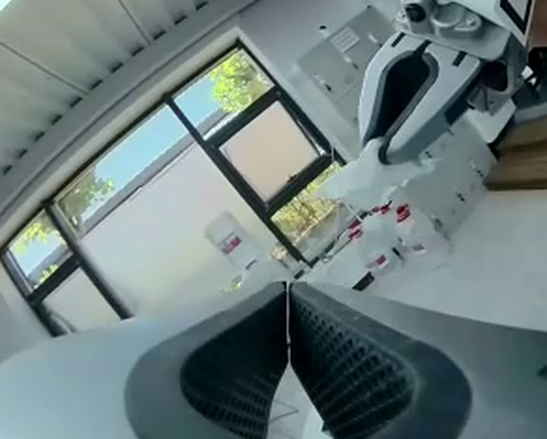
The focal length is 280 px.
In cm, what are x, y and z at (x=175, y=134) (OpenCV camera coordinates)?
(-107.3, -88.4, 286.3)

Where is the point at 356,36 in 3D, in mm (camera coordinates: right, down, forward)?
(739, -1570, 2058)

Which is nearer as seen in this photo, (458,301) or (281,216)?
(458,301)

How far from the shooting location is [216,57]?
2718 millimetres

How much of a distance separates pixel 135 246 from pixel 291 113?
2.249 m

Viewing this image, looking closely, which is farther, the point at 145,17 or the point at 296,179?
the point at 296,179

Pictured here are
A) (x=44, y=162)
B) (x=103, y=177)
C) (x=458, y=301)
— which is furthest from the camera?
(x=103, y=177)

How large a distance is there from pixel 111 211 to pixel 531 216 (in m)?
3.887

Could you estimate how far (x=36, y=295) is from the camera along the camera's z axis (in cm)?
295.7

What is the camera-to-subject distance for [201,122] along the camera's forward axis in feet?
9.427

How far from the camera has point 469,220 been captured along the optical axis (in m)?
2.266

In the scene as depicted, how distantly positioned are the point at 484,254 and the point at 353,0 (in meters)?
2.852

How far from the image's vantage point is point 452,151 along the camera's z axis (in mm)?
2245

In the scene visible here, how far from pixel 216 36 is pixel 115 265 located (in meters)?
2.690

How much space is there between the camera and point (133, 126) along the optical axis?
109.73 inches

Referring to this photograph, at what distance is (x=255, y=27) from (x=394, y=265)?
8.980 feet

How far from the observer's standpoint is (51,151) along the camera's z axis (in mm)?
2361

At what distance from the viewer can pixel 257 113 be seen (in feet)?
9.417

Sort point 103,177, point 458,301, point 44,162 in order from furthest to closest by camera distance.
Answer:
point 103,177 → point 44,162 → point 458,301

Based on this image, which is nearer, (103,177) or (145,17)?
(145,17)

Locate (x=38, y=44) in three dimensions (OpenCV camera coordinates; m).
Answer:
(-1.720, -1.130, 1.426)

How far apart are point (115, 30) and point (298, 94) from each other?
180.3 cm

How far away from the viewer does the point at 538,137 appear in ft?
6.035
